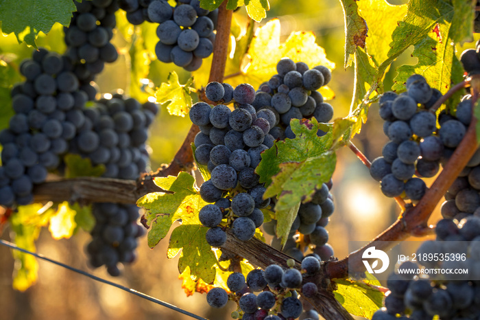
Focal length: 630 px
**How wide is the blue-black grape bunch at column 122, row 161, so I know how far to open the claw? A rough figure will do. Don't use digits.**
seven centimetres

**Estimate the physical length of the blue-black grape bunch at column 122, row 161 from the picture. A rough figure will do. Don't use digits.**
sixteen centimetres

**How much distance separates the camera from the grapevine leaf at column 267, row 55? A rough figure will do. Don't use digits.**
forty-two centimetres

**Am I right that the yellow leaf at column 62, row 222 is wider than 5.9 centimetres? Yes or no?**
no

